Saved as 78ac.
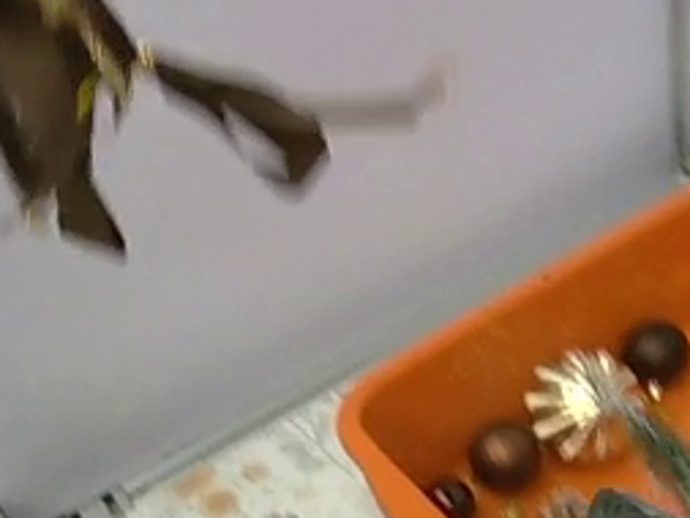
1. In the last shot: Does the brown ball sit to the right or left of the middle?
right
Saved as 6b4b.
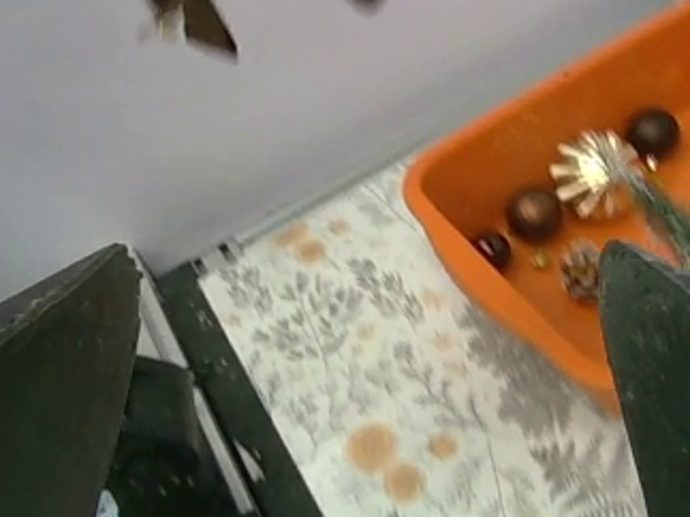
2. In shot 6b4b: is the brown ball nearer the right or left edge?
right
